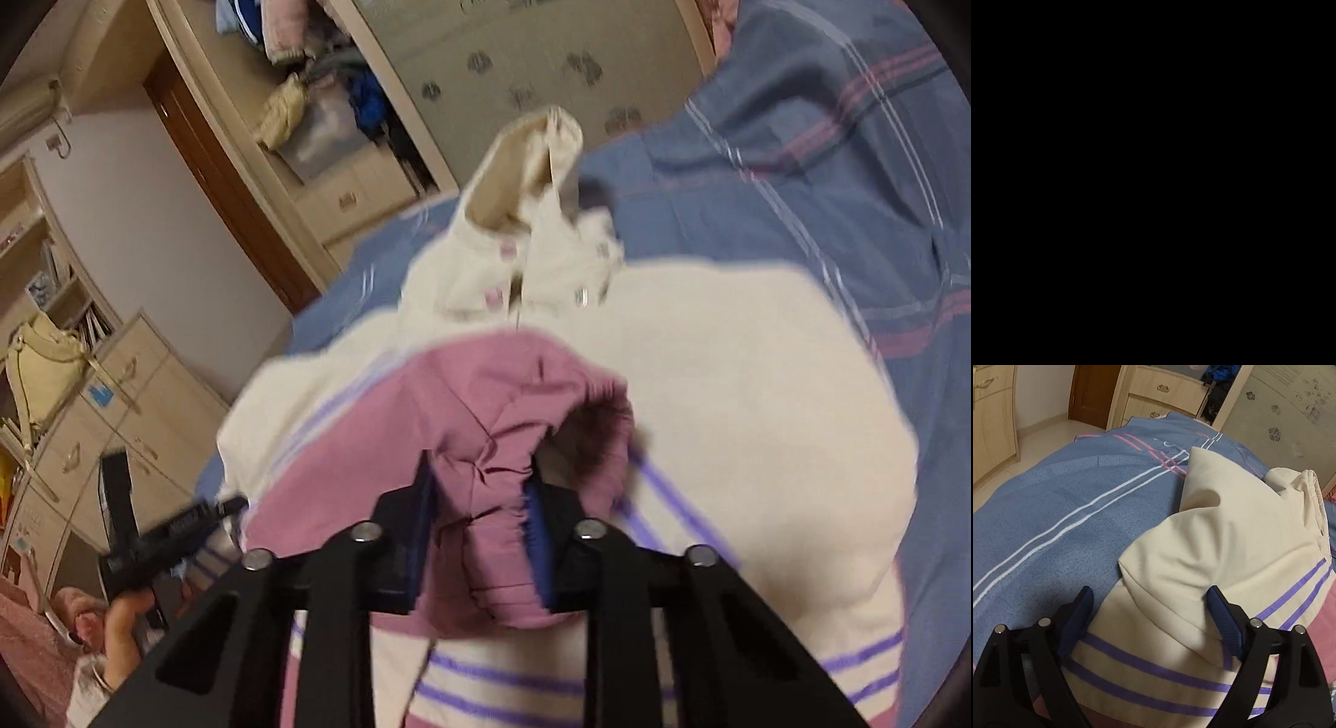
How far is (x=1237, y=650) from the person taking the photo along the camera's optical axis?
65 millimetres

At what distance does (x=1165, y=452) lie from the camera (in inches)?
9.57

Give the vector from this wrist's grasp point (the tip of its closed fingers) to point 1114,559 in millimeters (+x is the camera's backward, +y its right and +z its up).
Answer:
(-4, -27, 22)

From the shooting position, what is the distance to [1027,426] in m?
0.969

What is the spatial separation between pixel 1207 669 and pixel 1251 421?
98.6 centimetres

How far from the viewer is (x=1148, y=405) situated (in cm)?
76.3

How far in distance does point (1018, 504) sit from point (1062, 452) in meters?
0.121

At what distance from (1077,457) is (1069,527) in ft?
0.424

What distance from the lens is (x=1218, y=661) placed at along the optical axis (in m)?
0.094

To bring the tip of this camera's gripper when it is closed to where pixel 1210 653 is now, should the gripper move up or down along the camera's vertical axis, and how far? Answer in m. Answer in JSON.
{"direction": "down", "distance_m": 0.039}

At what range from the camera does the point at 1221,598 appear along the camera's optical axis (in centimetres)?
9.5

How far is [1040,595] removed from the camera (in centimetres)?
9.6

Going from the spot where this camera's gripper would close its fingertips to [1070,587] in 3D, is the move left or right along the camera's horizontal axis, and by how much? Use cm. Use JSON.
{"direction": "left", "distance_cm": 5.5}

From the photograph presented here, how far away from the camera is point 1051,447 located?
100.8 centimetres

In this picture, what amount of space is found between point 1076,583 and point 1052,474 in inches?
5.91

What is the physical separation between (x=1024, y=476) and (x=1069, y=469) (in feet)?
0.216

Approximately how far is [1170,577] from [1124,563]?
0.034 metres

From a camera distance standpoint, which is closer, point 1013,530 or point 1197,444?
point 1013,530

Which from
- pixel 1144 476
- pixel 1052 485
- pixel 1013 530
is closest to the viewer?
pixel 1013 530

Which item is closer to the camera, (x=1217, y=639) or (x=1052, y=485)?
(x=1217, y=639)

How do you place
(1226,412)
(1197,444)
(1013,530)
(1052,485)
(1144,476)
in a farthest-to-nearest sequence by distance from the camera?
(1226,412) → (1197,444) → (1144,476) → (1052,485) → (1013,530)

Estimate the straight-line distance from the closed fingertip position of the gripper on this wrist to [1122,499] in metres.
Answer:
0.098

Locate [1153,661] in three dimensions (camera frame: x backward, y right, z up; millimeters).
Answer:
(-92, 0, -73)

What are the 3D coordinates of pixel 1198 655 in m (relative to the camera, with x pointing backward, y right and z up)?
(-0.097, 0.030, -0.073)

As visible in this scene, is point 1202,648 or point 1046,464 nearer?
point 1202,648

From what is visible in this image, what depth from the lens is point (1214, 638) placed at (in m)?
0.099

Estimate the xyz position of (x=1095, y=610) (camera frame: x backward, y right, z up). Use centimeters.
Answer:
(-10.7, -4.0, -4.4)
